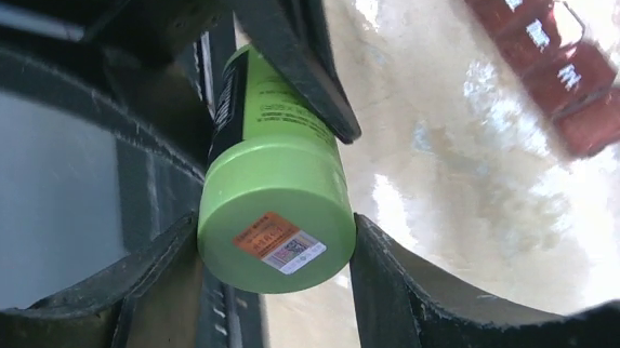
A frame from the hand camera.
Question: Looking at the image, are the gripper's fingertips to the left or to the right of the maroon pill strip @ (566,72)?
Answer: left

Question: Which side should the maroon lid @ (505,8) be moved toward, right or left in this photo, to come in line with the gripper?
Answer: left

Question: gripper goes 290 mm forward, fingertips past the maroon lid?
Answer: yes

